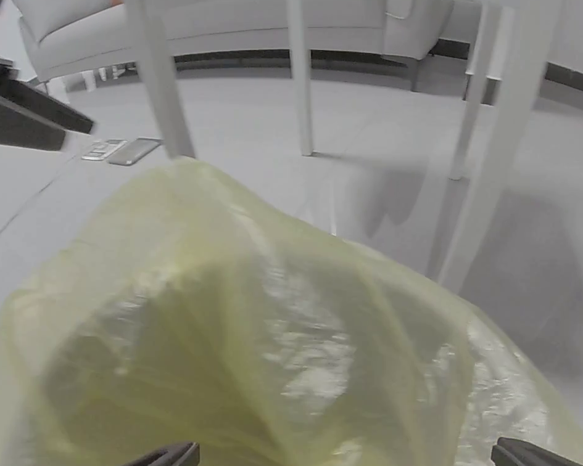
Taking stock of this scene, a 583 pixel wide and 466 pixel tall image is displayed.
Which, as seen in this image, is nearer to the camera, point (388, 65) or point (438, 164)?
point (438, 164)

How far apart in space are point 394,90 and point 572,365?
1039mm

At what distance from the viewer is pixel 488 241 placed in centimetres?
47.6

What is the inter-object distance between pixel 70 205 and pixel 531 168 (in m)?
1.124

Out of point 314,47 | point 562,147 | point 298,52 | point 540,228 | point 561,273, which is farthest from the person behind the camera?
point 314,47

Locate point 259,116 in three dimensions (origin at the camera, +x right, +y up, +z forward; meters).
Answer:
(-0.102, 0.354, 0.972)

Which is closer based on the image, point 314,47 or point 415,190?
point 415,190

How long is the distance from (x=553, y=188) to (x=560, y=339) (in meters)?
0.418

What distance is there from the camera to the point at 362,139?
0.785 metres

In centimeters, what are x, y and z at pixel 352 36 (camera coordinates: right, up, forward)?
(18.4, 67.2, 100.5)

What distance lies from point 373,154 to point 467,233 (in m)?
0.479

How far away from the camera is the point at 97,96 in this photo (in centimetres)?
160.5

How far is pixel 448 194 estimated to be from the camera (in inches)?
22.89

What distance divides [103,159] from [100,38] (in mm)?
1097

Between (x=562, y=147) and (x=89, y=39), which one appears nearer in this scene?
(x=562, y=147)

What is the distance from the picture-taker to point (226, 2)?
3.662 feet

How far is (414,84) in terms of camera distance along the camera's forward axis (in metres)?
1.043

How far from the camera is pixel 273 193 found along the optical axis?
64.2cm

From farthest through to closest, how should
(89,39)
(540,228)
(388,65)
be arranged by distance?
(89,39) → (388,65) → (540,228)

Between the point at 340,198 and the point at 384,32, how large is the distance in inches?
28.05

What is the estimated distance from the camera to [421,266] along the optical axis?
457 mm

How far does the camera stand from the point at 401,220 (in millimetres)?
535

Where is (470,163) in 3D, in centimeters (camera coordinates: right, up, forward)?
(40.4, 17.4, 67.0)
